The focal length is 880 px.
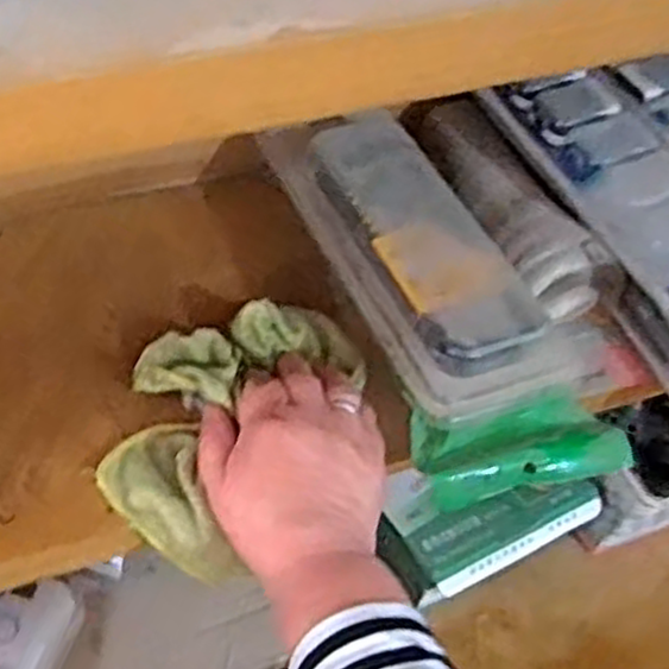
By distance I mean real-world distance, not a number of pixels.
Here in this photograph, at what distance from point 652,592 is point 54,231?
56.9 cm

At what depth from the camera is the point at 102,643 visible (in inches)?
21.68

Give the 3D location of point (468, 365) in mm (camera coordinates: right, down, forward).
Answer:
(67, 16, 454)

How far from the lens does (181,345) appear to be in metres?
0.487

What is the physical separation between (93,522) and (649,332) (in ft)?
1.106

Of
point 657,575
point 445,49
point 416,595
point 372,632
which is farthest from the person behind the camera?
point 657,575

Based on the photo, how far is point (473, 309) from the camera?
0.455 m

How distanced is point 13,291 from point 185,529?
198 millimetres

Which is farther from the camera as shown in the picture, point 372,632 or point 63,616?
point 63,616

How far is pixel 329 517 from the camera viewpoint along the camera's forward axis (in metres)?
0.415

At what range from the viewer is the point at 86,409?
48.4cm

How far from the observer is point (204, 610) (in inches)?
22.43

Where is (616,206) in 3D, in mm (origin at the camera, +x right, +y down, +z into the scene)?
(159, -73, 528)

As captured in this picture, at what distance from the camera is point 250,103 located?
264 millimetres

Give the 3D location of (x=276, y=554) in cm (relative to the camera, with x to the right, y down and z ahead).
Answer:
(-2.7, 10.1, 40.1)

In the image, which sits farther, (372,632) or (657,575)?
(657,575)

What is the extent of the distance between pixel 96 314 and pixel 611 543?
0.493 meters

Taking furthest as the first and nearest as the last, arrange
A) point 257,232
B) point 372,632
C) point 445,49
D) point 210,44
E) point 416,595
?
point 416,595
point 257,232
point 372,632
point 445,49
point 210,44

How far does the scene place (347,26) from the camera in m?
0.259

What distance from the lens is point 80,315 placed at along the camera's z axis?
1.722ft

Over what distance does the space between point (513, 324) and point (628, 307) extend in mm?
119

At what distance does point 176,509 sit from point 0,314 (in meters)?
0.177

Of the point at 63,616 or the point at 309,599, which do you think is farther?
the point at 63,616
